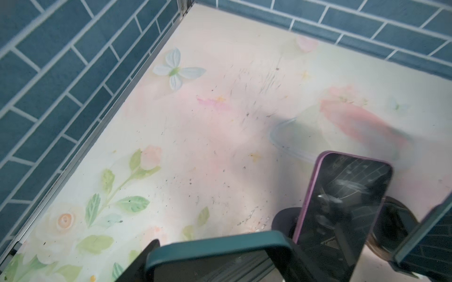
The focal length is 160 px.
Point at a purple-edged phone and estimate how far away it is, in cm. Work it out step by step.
Location: (349, 183)
Opposite edges: (304, 202), (372, 226)
Apparent size = sqrt((372 - 304)^2 + (226 - 202)^2) = 72 px
Real size: about 7.4 cm
Depth = focal length * real size / apparent size = 160 * 7.4 / 72 = 16.4 cm
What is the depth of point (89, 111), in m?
0.342
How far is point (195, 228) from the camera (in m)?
0.256
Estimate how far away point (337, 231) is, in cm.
16.8
